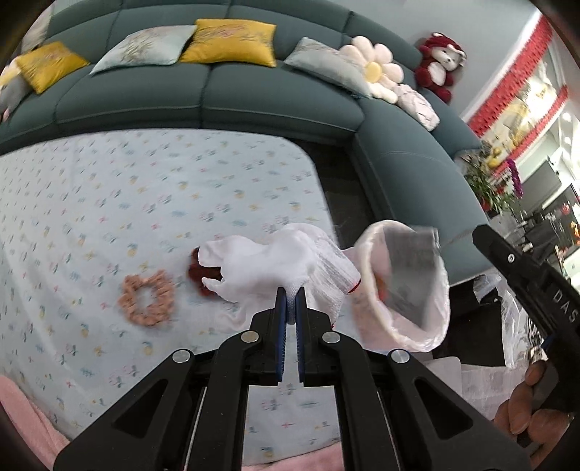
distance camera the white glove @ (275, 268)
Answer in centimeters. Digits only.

12.4

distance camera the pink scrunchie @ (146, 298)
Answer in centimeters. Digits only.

23.0

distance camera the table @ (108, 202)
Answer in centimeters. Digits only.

26.8

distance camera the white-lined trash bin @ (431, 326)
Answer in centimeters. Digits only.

34.9

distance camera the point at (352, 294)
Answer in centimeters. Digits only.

33.0

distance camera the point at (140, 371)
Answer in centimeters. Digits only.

18.1

